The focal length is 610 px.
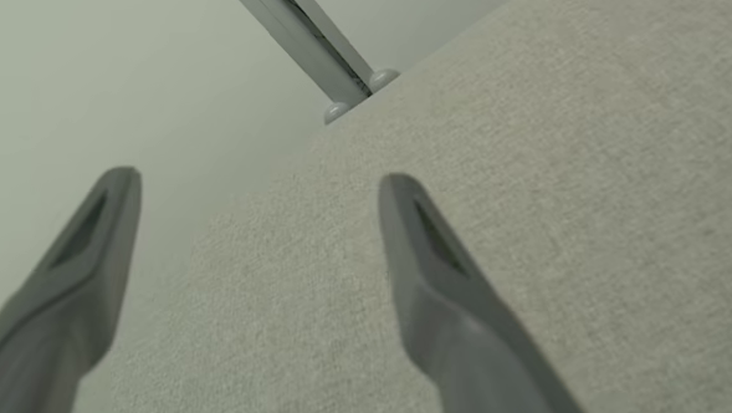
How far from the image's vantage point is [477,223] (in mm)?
281

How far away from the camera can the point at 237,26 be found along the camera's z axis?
68.8 centimetres

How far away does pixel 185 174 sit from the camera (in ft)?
2.656

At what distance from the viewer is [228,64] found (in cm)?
71.7

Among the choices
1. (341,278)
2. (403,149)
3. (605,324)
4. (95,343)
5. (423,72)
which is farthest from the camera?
(423,72)

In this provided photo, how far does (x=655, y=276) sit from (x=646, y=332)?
0.068 ft

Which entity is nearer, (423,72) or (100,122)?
(423,72)

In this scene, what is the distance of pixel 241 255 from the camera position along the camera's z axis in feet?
1.287

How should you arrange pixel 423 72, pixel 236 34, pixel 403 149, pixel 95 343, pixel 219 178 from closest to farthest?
pixel 95 343 < pixel 403 149 < pixel 423 72 < pixel 236 34 < pixel 219 178

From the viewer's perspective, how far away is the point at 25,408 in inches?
2.55

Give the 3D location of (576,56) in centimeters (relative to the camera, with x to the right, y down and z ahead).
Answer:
(10.5, -7.6, 32.2)

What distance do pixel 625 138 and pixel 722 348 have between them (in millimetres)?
97

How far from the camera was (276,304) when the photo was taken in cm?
33.0

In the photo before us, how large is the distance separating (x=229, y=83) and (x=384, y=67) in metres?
0.192

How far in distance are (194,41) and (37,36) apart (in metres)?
0.192

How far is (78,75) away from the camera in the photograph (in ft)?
2.317

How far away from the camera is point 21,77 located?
701mm

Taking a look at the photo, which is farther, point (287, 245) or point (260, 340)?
point (287, 245)

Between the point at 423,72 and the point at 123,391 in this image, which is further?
the point at 423,72

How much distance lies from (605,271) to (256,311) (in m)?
0.181

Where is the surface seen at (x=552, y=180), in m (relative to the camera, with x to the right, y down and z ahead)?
(0.077, -0.012, 0.272)

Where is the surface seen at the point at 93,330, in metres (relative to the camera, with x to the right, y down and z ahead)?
(-0.037, 0.017, 0.080)

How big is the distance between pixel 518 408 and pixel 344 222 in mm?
274
